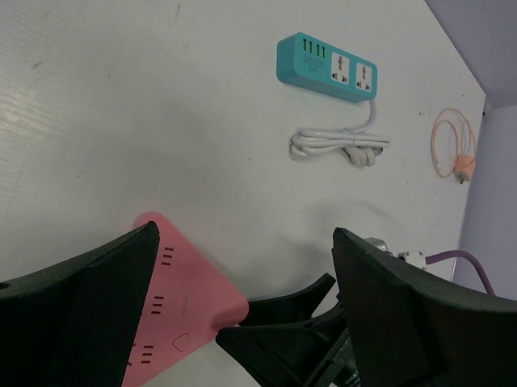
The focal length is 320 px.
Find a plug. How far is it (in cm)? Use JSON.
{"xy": [465, 163], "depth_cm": 65.9}
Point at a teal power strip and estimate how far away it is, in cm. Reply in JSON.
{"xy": [313, 64], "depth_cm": 36.3}
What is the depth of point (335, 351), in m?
0.246
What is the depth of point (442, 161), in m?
0.639
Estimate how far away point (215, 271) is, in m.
0.294
